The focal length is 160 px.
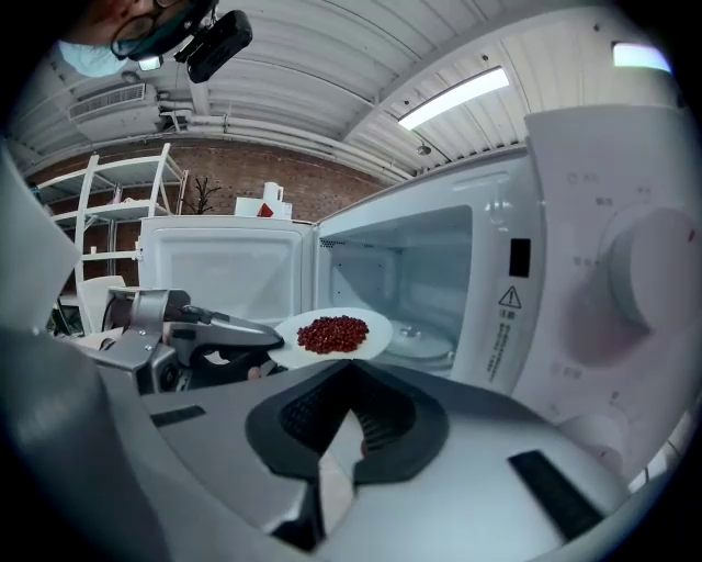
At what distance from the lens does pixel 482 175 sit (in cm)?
7.5

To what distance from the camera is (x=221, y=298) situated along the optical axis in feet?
0.804

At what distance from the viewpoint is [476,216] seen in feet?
0.279

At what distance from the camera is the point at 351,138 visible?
1760mm

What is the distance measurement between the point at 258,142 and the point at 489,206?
2.441 metres

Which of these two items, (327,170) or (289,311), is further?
(327,170)

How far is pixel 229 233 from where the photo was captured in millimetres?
235

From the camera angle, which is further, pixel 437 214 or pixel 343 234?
pixel 343 234

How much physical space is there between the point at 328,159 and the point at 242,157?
1139mm

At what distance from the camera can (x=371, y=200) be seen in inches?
6.82

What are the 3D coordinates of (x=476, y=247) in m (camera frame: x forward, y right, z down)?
(0.088, 0.082, -0.020)

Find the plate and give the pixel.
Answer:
[373,340]

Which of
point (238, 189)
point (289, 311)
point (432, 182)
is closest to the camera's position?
point (432, 182)

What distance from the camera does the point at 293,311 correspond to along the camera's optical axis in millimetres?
299

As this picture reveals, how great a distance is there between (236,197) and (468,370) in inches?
89.27

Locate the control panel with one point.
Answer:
[614, 287]

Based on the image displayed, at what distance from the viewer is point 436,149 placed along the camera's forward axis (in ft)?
6.273

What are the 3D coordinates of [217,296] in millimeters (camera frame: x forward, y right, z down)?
(243, -228, 32)

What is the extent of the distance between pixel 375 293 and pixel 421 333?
0.157m
